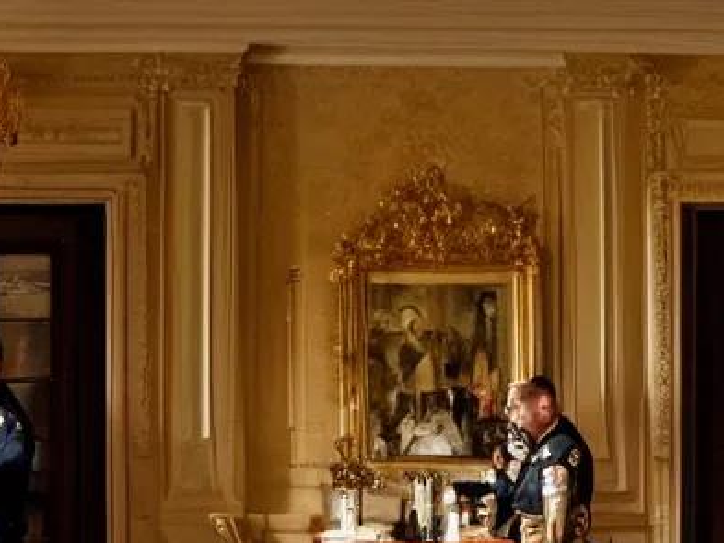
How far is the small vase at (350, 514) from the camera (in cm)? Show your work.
Edge pixels: (350, 487), (350, 536)
Physical size ≈ 27.3 cm
Size in the image = 536 - 487 = 49 px
Focal length ≈ 1850 px
Distance = focal length × physical size / size in the image = 1850 × 27.3 / 49 = 1030.7 cm
